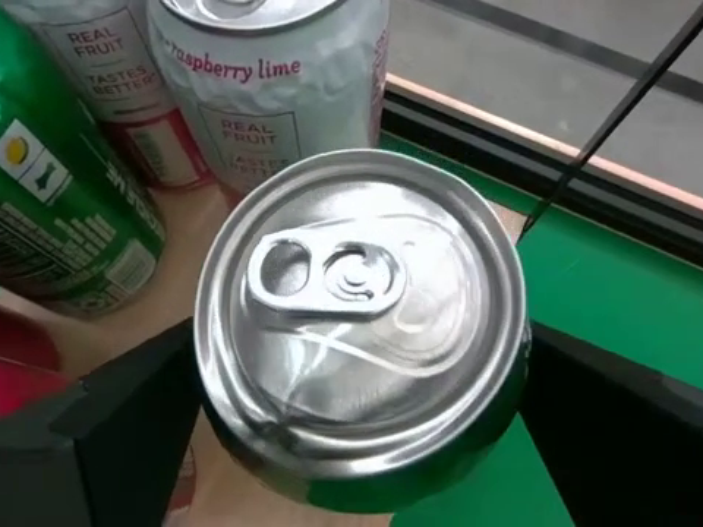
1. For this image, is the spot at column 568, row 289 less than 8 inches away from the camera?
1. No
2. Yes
1.
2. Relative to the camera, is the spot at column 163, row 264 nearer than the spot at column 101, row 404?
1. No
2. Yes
1.
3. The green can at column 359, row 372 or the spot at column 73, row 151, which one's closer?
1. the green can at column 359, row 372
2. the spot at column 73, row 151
1.
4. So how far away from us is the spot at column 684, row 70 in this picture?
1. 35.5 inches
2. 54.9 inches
2.
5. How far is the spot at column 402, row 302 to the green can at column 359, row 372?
0.5 inches
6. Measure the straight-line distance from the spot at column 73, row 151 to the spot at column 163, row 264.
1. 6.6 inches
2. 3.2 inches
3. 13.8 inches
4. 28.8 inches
2.
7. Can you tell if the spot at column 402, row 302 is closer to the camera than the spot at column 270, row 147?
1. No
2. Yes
2.
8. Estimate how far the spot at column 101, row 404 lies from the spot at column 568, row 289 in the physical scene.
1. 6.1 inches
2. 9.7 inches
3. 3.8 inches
2.
